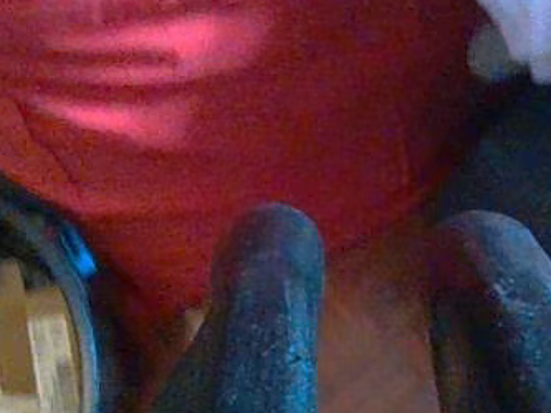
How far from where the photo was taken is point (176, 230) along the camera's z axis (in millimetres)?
484

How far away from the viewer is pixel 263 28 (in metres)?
0.320

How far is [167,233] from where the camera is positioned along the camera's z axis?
486 millimetres

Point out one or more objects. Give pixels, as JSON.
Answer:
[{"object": "dark round bin", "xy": [68, 308]}]

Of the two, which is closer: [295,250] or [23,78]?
[295,250]

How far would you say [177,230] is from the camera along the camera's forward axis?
485 millimetres

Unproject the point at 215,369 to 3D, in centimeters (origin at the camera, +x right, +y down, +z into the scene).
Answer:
(-0.6, 1.6, 6.4)

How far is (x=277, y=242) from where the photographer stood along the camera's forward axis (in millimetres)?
87

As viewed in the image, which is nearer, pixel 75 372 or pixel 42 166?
pixel 42 166

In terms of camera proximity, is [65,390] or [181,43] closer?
[181,43]

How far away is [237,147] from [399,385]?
36.9 centimetres

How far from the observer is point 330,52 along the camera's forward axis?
373 mm

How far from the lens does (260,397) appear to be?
61 millimetres

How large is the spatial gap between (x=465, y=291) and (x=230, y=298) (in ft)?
0.093

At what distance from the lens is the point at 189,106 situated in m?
0.350

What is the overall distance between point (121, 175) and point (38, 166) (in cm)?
4.5

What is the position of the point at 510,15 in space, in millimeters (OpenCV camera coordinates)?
(103, -84, 287)

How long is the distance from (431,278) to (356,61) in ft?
1.054
